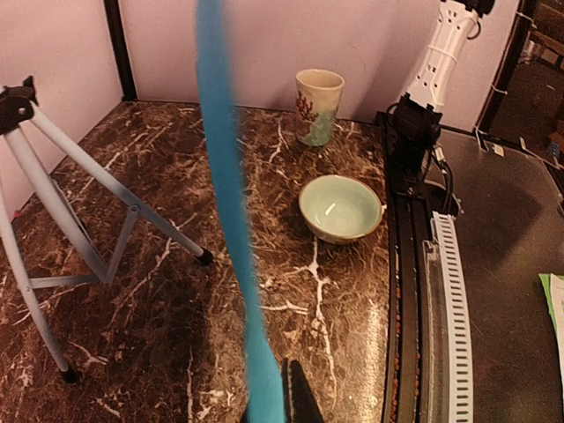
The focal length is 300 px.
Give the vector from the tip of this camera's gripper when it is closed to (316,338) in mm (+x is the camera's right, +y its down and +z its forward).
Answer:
(50, 101, 258)

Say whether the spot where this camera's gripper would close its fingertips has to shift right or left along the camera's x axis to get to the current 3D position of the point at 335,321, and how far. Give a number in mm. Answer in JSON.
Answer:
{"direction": "right", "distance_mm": 75}

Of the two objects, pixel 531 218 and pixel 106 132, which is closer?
pixel 531 218

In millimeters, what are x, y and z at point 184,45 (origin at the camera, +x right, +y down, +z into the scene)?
(-239, -446, 696)

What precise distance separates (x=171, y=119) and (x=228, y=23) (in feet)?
0.912

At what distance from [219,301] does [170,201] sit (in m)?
0.211

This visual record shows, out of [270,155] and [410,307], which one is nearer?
[410,307]

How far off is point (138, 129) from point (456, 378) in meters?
0.783

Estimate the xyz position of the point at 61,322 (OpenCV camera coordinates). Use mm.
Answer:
(-306, 156, 340)

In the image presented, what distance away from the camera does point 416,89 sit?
17.50 inches

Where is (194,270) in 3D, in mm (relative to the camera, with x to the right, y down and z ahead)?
(-114, 81, 414)

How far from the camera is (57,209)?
25.7 centimetres

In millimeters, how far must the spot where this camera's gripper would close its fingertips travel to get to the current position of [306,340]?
279

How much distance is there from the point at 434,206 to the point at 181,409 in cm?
51.4

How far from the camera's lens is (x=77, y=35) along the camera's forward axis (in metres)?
0.548

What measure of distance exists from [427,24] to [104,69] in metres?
0.835

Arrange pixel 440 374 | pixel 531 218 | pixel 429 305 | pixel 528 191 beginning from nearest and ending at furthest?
pixel 440 374 < pixel 429 305 < pixel 531 218 < pixel 528 191

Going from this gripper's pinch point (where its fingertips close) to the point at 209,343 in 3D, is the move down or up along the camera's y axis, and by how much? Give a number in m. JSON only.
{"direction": "down", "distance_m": 0.106}

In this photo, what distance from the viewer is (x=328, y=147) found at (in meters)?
0.612

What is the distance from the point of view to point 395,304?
37.9cm

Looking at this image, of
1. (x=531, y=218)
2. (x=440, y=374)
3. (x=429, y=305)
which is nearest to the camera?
(x=440, y=374)

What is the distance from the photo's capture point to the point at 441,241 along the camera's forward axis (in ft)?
1.468

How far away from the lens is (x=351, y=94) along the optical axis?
2.333 feet

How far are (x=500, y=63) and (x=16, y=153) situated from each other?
35.12 inches

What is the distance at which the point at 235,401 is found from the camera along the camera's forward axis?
29.6 centimetres

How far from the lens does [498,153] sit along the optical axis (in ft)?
2.074

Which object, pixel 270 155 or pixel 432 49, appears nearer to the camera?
pixel 432 49
